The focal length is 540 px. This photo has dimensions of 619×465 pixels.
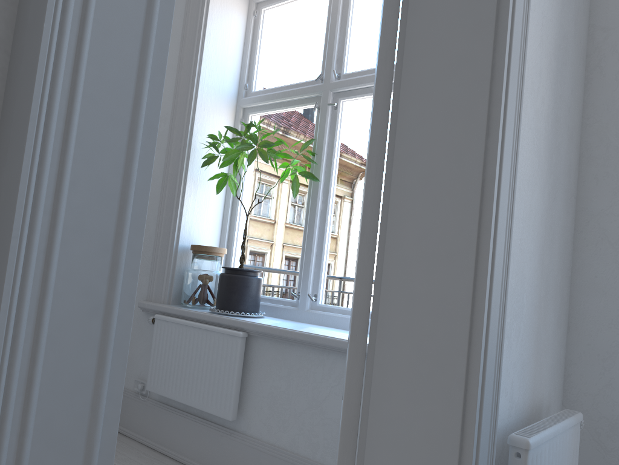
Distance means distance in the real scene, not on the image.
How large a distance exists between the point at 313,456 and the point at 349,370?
122 centimetres

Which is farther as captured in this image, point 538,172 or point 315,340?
point 315,340

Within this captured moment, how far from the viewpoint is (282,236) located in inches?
116

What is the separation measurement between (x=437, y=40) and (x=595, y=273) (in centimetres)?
94

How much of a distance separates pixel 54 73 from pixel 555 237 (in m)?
1.45

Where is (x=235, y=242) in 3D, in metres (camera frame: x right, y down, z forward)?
(-0.44, 0.03, 3.16)

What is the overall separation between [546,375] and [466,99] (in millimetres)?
860

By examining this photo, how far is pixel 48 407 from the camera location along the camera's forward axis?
1.24ft

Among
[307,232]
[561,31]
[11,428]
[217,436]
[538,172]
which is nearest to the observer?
[11,428]

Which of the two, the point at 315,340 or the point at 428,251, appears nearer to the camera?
the point at 428,251

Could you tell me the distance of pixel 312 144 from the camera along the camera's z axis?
290 centimetres

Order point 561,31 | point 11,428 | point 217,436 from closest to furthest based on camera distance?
1. point 11,428
2. point 561,31
3. point 217,436

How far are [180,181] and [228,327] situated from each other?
0.92 meters

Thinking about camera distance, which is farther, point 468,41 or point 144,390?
point 144,390

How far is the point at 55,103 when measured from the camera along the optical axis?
373 mm

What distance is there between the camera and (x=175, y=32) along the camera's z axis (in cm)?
321

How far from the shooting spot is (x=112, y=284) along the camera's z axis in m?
0.41

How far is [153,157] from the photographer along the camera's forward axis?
44 centimetres

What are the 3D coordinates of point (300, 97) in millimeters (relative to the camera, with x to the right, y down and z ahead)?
(-51, -764, 2937)

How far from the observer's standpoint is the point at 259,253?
9.98ft

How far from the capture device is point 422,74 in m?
1.15

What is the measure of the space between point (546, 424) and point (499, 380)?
0.89ft

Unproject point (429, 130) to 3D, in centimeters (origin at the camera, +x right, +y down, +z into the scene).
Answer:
(25, -22, 112)
